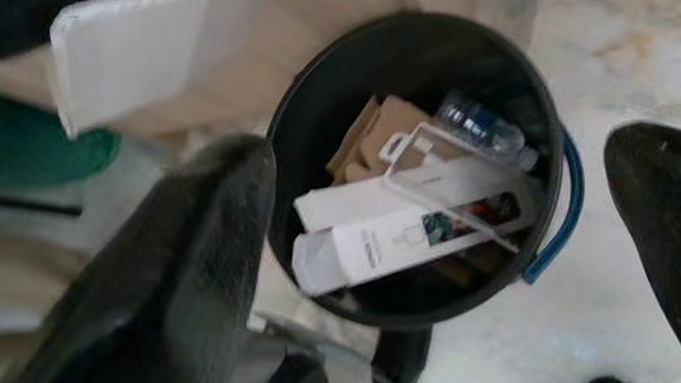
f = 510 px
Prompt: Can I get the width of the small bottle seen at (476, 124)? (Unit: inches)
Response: 1.8 inches

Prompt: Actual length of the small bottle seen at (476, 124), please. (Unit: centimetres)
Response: 12.6 centimetres

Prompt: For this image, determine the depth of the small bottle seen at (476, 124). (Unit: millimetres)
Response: 589 millimetres

